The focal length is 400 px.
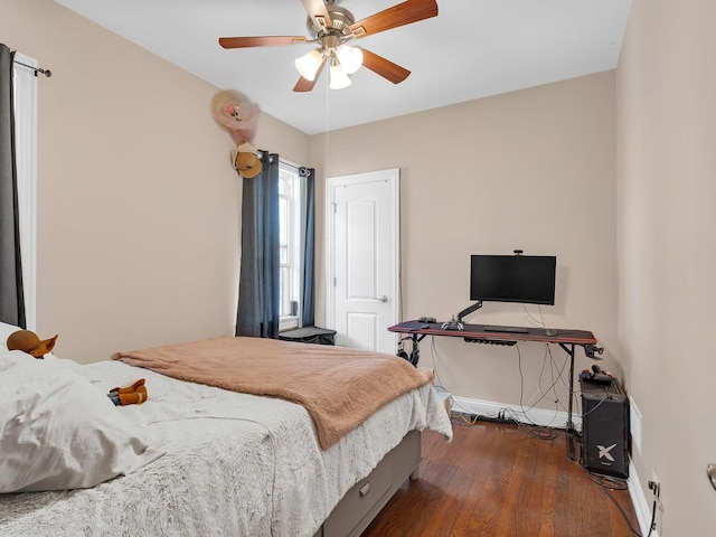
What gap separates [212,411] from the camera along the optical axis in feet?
4.52

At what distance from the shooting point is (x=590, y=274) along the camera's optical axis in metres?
3.11

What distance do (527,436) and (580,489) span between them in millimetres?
738

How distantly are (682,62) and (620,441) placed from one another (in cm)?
206

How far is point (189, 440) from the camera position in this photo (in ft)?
3.66

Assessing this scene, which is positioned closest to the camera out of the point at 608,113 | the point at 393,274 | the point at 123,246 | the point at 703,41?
the point at 703,41

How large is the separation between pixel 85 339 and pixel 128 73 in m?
1.76

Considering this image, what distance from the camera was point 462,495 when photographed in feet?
7.29

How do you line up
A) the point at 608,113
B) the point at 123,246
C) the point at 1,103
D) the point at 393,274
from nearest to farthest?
the point at 1,103, the point at 123,246, the point at 608,113, the point at 393,274

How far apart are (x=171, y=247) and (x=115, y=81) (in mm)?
1141

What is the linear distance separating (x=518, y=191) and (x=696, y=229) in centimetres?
222

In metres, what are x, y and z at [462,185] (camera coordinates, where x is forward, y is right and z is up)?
(3.62, 0.96, 0.76)

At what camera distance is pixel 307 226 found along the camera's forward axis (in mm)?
4301

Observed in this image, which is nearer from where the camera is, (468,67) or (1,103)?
(1,103)

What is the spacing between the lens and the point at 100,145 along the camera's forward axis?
2.49 m

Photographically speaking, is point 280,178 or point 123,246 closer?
point 123,246

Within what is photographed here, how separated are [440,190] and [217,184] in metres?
1.99

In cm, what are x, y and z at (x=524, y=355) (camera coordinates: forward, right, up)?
(333, 140, -73)

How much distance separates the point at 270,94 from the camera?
3471 millimetres

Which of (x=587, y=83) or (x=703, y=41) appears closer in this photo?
(x=703, y=41)

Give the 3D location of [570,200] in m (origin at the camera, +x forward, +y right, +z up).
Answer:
(3.19, 1.71, 0.55)

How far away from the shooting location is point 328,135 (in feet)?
14.3

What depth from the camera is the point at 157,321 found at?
2.81 metres
